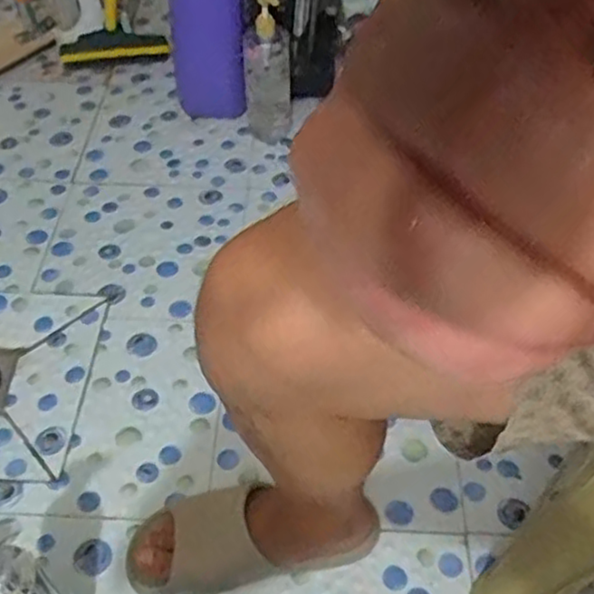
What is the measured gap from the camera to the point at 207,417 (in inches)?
34.95

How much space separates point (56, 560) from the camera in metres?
0.763

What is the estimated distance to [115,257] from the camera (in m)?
1.074

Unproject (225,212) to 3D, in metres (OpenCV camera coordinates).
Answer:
(-0.117, -0.137, 1.150)

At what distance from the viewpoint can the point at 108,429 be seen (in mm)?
878

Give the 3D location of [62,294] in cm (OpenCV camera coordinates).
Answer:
(-34.1, -0.3, 102.5)

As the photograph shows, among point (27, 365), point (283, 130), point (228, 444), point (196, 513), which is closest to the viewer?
point (196, 513)

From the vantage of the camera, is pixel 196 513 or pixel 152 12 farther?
pixel 152 12

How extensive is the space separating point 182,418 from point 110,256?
0.316m

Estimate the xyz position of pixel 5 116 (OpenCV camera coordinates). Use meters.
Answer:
(-0.529, -0.327, 1.290)

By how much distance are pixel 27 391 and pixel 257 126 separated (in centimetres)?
60.8

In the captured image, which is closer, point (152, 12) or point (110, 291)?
point (110, 291)

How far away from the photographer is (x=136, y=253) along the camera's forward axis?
1082mm

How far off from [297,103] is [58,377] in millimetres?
663

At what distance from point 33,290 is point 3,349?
0.102 meters

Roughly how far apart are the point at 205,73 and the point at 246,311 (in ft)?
3.237

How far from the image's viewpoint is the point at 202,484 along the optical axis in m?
0.827

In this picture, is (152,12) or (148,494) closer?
(148,494)

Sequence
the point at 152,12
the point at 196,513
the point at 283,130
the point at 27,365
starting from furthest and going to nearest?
the point at 152,12 → the point at 283,130 → the point at 27,365 → the point at 196,513

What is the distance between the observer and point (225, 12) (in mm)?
1220

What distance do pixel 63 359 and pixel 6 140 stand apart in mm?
500

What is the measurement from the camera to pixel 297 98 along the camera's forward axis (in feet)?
4.247

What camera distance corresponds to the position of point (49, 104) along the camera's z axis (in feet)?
4.277
